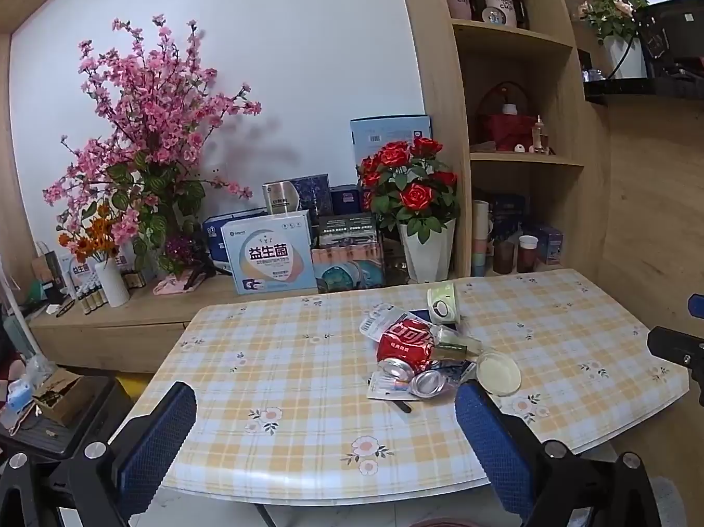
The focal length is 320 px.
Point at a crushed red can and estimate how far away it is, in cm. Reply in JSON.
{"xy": [407, 340], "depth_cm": 53.5}
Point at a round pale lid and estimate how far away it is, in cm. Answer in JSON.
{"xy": [499, 376], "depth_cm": 49.9}
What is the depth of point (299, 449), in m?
0.442
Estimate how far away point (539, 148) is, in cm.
75.0
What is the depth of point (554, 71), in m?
0.632
